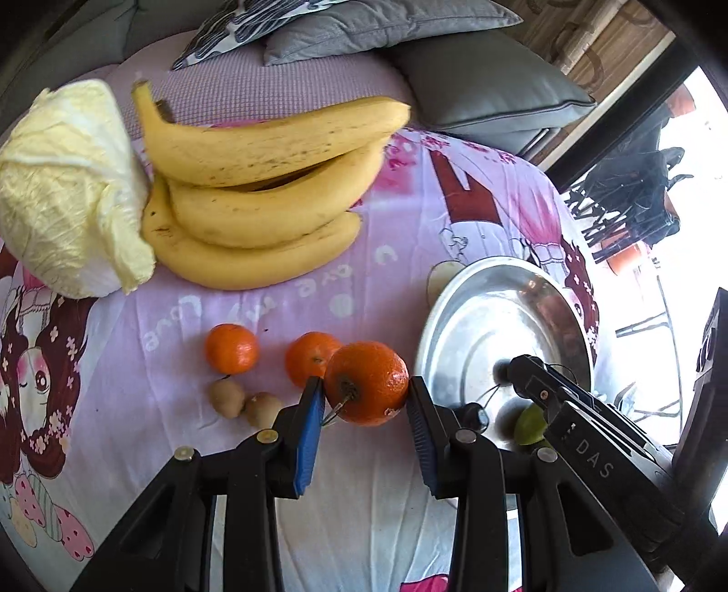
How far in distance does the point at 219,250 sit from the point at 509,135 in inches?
20.14

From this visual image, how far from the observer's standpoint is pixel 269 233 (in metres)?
0.177

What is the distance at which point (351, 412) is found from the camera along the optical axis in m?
0.118

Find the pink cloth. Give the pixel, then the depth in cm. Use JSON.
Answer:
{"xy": [273, 318], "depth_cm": 21.6}

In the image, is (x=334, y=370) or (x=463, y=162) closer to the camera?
(x=334, y=370)

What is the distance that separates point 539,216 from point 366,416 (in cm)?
40.3

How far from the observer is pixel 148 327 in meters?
0.180

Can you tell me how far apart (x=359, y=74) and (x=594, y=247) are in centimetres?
116.0

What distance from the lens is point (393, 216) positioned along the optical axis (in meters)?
0.275

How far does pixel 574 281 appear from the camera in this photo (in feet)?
1.062

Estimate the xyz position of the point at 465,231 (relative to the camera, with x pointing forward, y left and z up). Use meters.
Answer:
(0.296, -0.118, 0.094)

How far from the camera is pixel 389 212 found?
0.905ft

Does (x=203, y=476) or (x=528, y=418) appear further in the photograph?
(x=528, y=418)

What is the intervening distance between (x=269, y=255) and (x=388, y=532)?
9.73 inches

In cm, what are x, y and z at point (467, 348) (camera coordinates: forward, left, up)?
(25.1, -9.9, -3.4)

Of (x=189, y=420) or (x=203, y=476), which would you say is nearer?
(x=203, y=476)

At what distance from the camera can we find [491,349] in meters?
0.259

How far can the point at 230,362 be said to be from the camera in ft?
0.564
